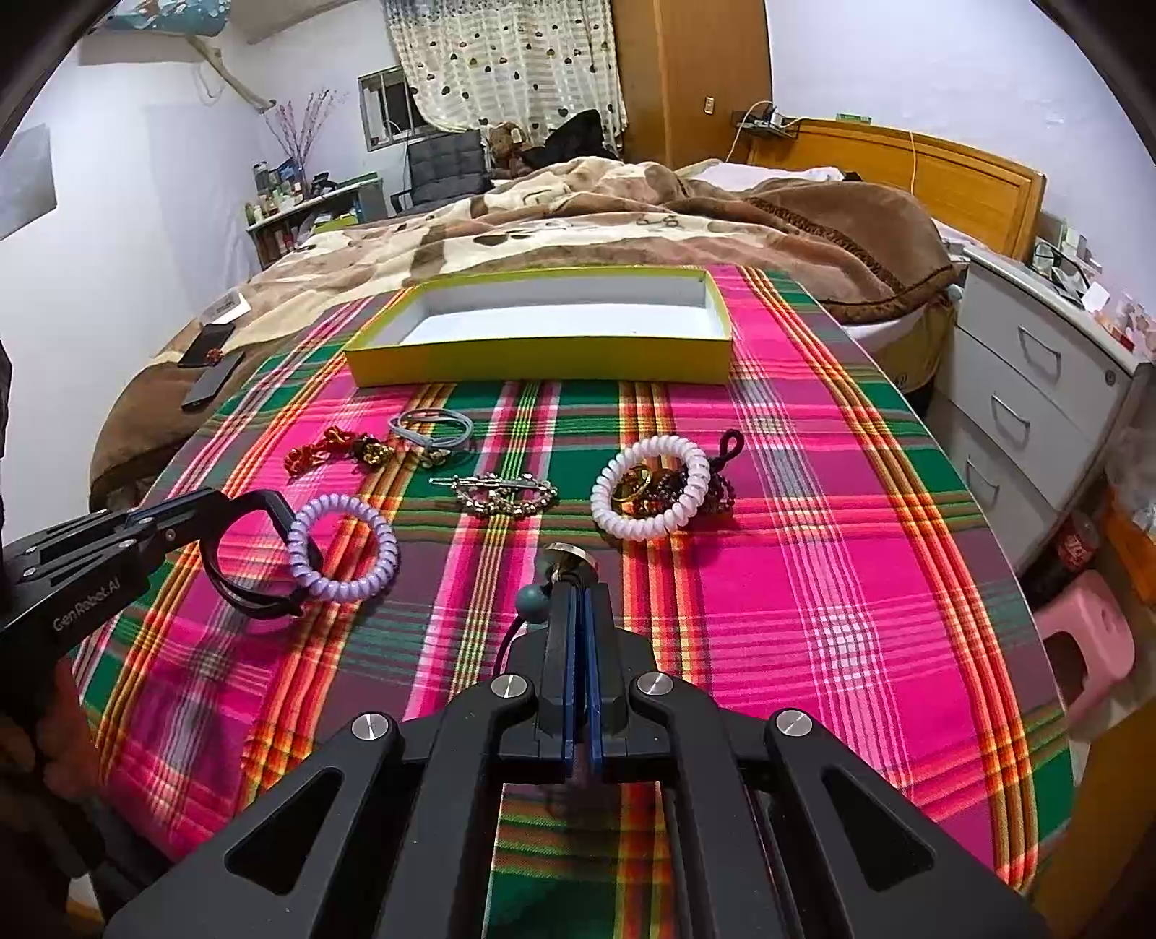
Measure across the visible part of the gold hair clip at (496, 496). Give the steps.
True size ≈ 5.0 cm
Endpoints: (455, 497), (557, 495)
Apparent size = √((557 − 455)² + (497 − 495)²) = 102 px
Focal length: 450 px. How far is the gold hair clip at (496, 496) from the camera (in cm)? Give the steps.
Depth = focal length × true size / apparent size = 450 × 5.0 / 102 = 22.1 cm
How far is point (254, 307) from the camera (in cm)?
72.5
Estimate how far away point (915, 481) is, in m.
0.197
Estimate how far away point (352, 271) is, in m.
0.773
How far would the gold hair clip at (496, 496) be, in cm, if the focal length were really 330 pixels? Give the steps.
Depth = focal length × true size / apparent size = 330 × 5.0 / 102 = 16.2 cm
